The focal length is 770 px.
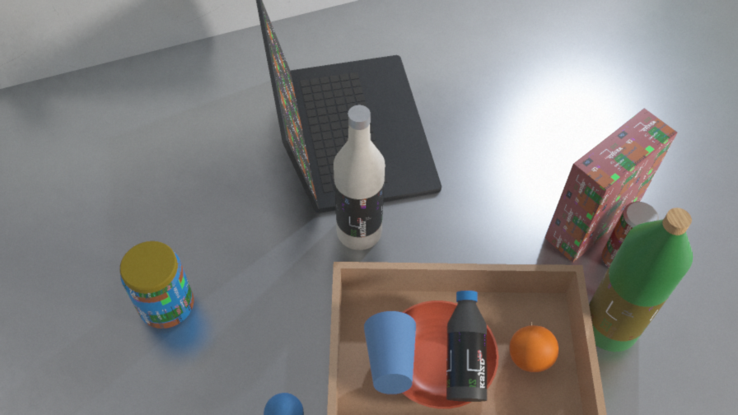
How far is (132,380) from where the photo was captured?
115.1 centimetres

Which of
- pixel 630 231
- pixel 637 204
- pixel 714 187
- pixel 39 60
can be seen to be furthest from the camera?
pixel 39 60

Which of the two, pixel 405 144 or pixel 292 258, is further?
pixel 405 144

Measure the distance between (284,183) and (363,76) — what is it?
0.914ft

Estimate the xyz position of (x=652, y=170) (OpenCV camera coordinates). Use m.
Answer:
(0.445, -0.058, 1.215)

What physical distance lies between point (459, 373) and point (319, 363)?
22.8 centimetres

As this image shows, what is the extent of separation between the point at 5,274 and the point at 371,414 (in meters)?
0.633

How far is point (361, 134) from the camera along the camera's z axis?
1.063m

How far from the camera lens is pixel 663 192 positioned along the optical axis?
134.9cm

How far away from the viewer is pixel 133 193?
4.383ft

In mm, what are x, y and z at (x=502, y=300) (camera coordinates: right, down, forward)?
(211, 147, 1227)

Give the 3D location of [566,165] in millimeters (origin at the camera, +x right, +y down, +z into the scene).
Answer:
(352, -76, 1379)

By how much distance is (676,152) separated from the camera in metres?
1.397

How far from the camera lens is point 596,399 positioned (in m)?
1.064

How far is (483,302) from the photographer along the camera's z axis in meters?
1.224

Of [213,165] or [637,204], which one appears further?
[213,165]

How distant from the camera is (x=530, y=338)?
1.116m

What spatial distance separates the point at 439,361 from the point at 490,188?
341 millimetres

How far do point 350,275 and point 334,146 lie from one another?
286 mm

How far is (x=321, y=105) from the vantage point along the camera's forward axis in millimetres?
1433

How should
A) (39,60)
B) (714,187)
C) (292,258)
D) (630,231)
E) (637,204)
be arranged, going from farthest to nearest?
(39,60) → (714,187) → (292,258) → (637,204) → (630,231)

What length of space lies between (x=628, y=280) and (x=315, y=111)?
25.84 inches

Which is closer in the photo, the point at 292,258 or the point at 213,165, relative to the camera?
the point at 292,258
